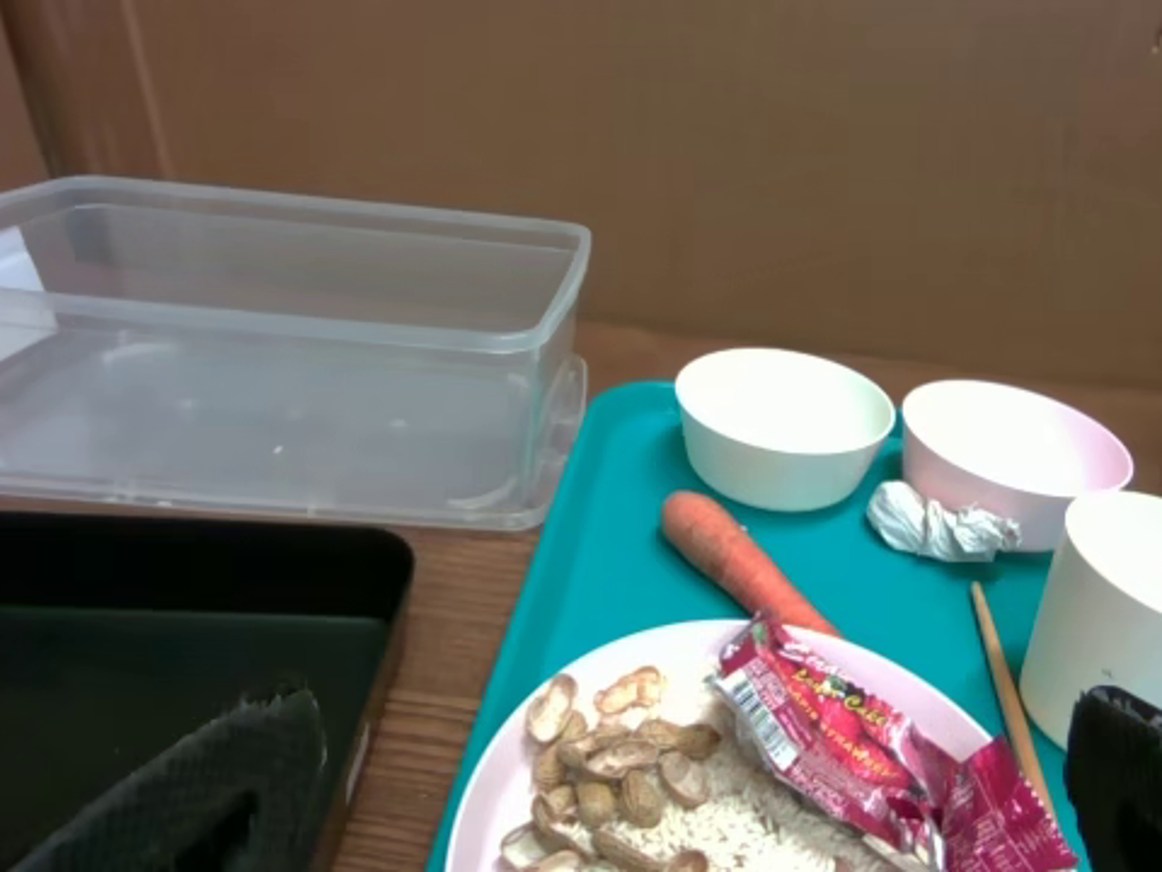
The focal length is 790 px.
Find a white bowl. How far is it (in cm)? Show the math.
Position in the image: (787, 415)
Endpoints: (683, 429), (889, 429)
Apparent span = 889 - 683 = 206 px
Actual span: about 11.2 cm
Distance from the camera = focal length * actual span / apparent span = 790 * 11.2 / 206 = 43.0 cm
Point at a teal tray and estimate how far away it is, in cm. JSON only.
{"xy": [892, 597], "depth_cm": 36.6}
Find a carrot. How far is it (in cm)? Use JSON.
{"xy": [703, 531], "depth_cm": 35.6}
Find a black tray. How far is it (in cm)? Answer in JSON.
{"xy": [110, 626], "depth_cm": 30.4}
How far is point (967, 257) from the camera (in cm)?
57.8
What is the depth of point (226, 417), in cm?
35.4
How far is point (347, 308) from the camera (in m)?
0.502
